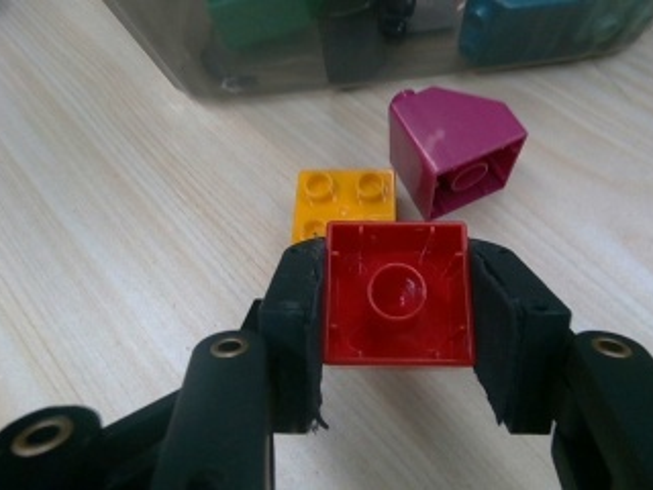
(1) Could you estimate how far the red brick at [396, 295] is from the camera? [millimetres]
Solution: The range from the camera to the red brick at [396, 295] is 91 mm.
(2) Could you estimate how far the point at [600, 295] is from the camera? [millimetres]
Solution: The range from the camera to the point at [600, 295] is 134 mm.
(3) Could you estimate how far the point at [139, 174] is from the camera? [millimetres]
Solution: The range from the camera to the point at [139, 174] is 178 mm.
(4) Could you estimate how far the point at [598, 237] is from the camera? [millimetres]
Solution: The range from the camera to the point at [598, 237] is 141 mm.
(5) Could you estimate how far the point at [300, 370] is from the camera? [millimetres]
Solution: The range from the camera to the point at [300, 370] is 74 mm.
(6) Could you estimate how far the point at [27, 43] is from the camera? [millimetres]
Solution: The range from the camera to the point at [27, 43] is 218 mm.
